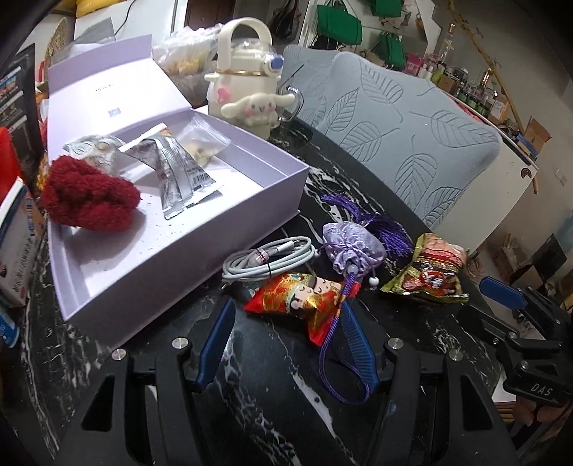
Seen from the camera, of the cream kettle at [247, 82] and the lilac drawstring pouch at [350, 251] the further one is the cream kettle.
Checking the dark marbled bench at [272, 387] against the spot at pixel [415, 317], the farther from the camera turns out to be the spot at pixel [415, 317].
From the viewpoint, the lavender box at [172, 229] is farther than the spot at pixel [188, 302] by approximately 3.4 centimeters.
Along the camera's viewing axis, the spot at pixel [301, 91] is 69.9 centimeters out.
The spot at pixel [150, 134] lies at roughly 19.7 centimeters from the camera.
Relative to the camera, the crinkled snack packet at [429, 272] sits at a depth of 16.3 centimeters.
